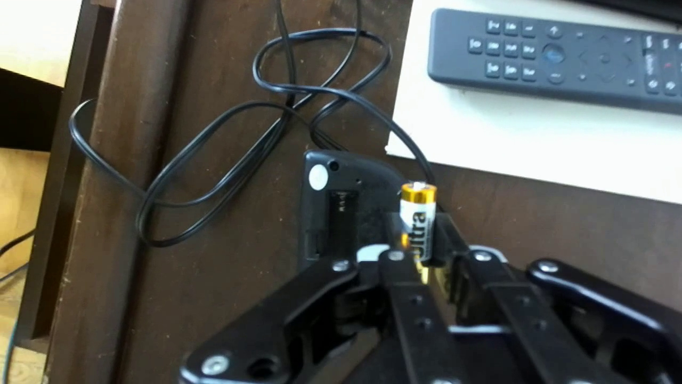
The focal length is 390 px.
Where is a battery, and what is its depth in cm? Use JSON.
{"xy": [418, 216], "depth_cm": 15.5}
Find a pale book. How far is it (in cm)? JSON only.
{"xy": [533, 138], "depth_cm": 23.6}
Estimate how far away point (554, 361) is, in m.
0.07
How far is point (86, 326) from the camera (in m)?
0.24
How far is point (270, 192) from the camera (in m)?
0.25
